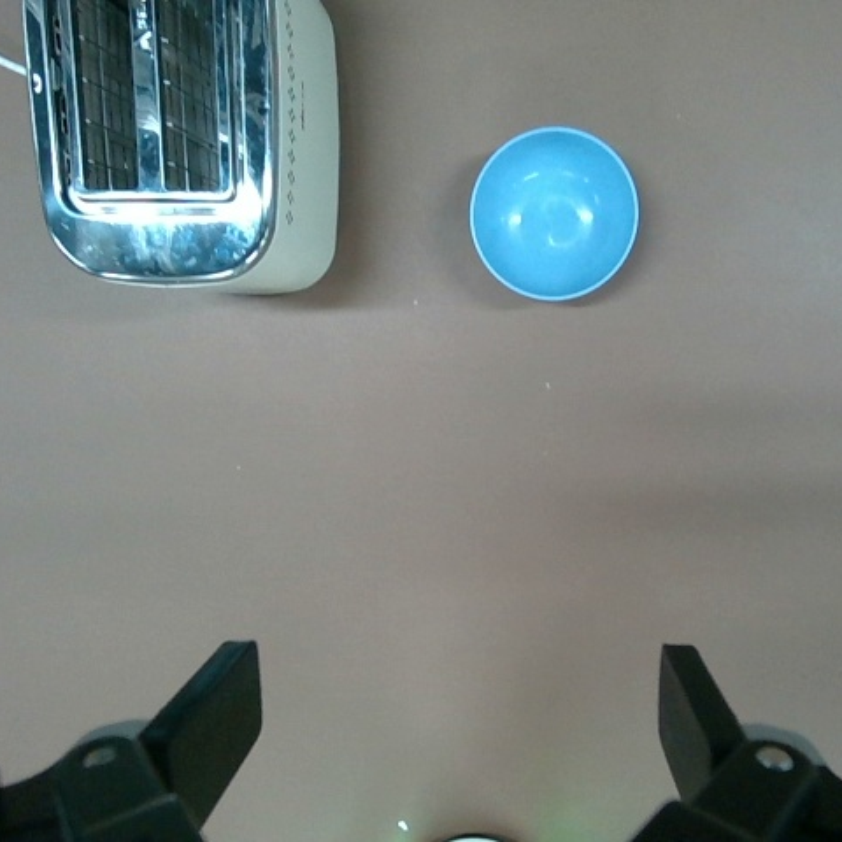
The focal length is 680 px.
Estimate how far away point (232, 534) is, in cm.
64.4
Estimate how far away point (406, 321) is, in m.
0.612
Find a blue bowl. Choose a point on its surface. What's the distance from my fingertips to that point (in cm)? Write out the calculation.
Where the fingertips would meet: pixel (459, 685), depth: about 16.4 cm
Blue bowl: pixel (553, 209), depth: about 58.2 cm
Ahead = object depth - fingertip depth = 58.2 - 16.4 = 41.8 cm
Right of the fingertips: about 5.4 cm
Down from the fingertips: about -25.0 cm
Straight-line distance = sqrt(ahead^2 + right^2 + down^2) = sqrt(41.8^2 + 5.4^2 + (-25.0)^2) = 49.0 cm
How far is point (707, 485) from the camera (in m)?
0.628
